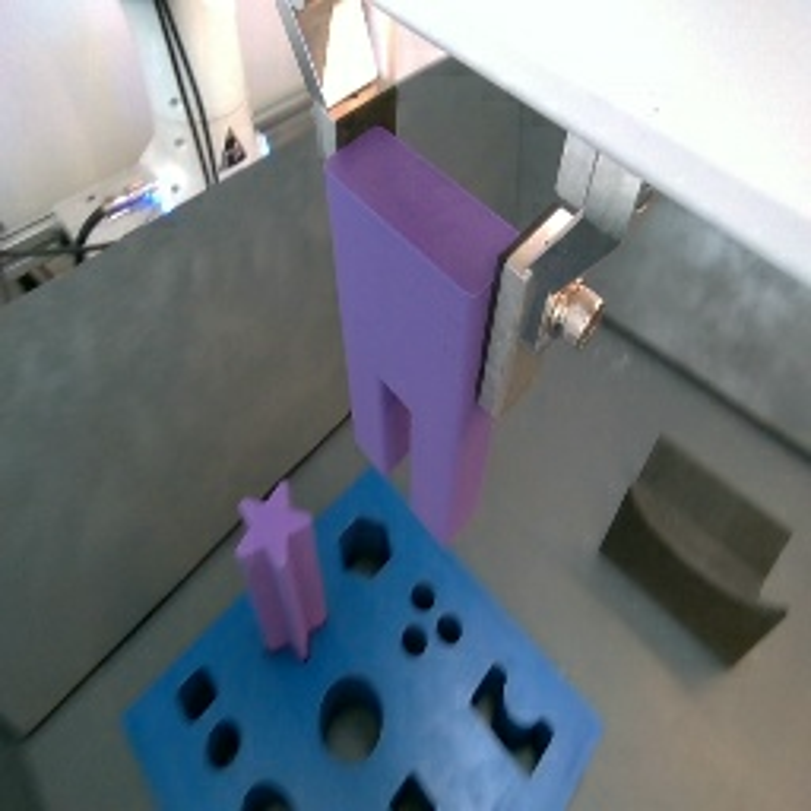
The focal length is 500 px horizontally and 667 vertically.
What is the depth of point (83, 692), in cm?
37.8
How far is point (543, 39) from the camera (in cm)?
7.4
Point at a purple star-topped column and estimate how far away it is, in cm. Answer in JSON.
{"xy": [280, 571], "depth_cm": 27.4}
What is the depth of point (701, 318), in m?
0.56
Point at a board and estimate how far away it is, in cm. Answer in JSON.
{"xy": [207, 714], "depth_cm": 32.7}
